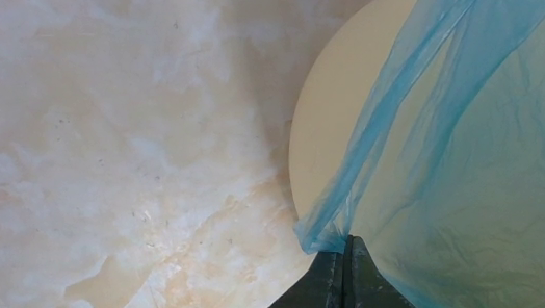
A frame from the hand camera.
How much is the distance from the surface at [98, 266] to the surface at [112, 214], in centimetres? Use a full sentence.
The surface at [98, 266] and the surface at [112, 214] are 3 cm apart.
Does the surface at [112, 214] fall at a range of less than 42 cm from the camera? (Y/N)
Y
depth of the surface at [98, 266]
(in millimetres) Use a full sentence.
The distance between the lens and the surface at [98, 266] is 254 mm.
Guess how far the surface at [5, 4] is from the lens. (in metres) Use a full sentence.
The distance from the camera to the surface at [5, 4] is 0.22 m.
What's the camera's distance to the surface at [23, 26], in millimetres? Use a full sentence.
The estimated depth of the surface at [23, 26] from the camera is 227 mm.
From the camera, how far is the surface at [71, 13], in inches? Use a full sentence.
The range from the camera to the surface at [71, 13] is 9 in.
